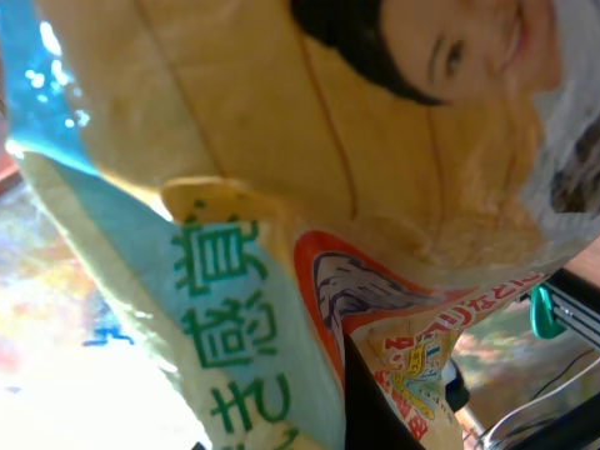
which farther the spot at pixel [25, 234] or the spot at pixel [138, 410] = spot at pixel [138, 410]
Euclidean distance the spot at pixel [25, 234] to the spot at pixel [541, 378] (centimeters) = 171
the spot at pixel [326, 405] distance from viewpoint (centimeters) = 6
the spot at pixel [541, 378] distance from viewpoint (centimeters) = 149
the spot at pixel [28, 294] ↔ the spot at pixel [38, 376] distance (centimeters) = 27
